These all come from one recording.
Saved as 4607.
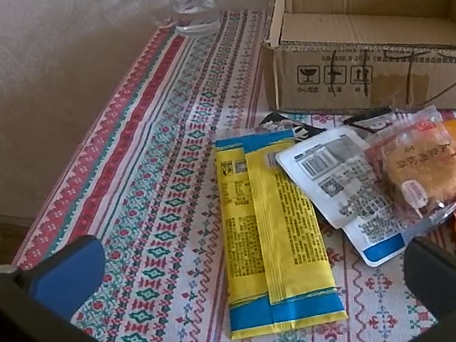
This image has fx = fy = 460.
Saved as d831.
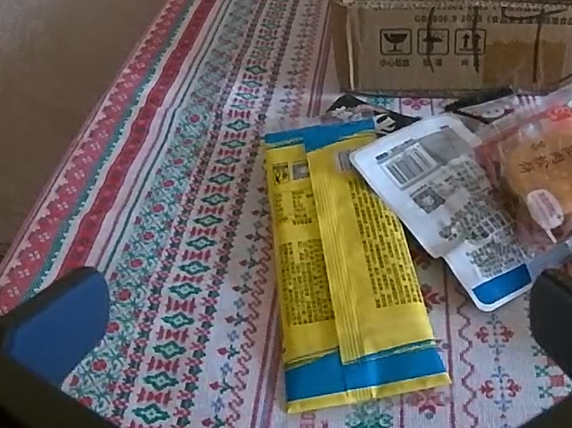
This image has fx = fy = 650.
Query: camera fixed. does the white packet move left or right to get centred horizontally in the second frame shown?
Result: left
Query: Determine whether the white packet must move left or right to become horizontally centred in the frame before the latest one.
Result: left
